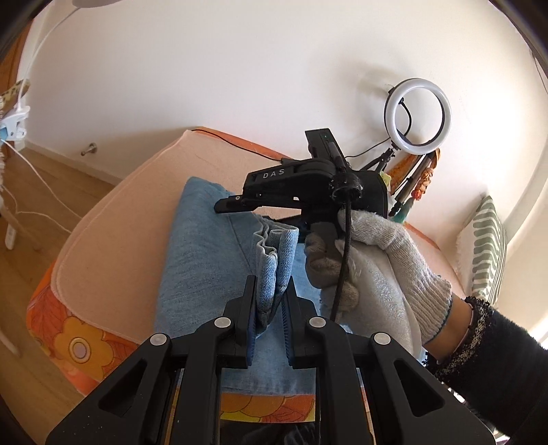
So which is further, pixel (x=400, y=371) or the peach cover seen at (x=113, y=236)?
the peach cover seen at (x=113, y=236)
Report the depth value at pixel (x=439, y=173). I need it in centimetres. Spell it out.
seventy-one centimetres
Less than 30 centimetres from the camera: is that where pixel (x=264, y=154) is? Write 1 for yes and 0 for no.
0
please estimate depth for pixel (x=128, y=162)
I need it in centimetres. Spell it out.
seventy-two centimetres
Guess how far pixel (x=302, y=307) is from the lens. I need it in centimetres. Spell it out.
nine centimetres
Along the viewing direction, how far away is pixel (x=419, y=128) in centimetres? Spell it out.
sixty centimetres
